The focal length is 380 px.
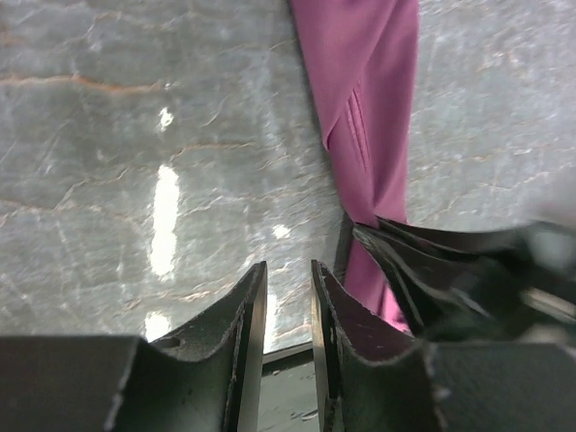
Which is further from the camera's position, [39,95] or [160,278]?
[160,278]

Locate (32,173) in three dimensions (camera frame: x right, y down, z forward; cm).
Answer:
(-11.1, -1.8, 16.4)

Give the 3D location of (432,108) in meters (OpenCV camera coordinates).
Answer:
(0.109, -0.081, 0.286)

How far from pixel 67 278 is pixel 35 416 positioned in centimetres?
18.3

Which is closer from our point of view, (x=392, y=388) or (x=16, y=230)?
(x=392, y=388)

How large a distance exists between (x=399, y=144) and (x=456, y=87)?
3.27 inches

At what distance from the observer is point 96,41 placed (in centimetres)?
15.8

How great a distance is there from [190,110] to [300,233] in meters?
0.113

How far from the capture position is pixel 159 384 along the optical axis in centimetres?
4.6

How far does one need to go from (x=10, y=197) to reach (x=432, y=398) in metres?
0.186

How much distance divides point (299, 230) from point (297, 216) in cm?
1.2

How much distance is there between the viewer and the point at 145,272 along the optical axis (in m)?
0.211

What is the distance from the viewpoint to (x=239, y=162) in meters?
0.216

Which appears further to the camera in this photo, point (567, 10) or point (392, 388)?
point (567, 10)

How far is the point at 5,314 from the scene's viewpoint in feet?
0.589

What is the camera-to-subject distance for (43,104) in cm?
15.7

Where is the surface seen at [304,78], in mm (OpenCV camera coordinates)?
(9, -78, 218)

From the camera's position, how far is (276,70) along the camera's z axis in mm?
207

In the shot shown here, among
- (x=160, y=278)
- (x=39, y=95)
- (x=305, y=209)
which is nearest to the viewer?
(x=39, y=95)

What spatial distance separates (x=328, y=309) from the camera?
10.0cm

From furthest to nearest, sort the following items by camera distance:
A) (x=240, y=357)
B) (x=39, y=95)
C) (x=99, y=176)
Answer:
(x=99, y=176) → (x=39, y=95) → (x=240, y=357)

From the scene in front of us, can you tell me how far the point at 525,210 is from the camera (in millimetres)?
444
